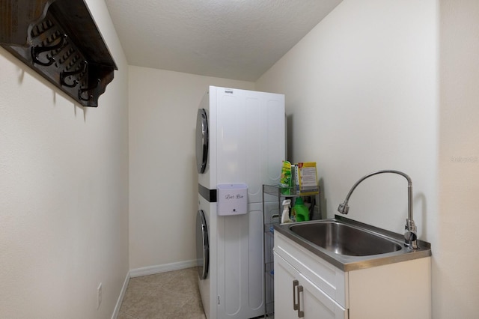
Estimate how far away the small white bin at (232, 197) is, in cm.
169.5
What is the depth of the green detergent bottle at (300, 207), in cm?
174.2
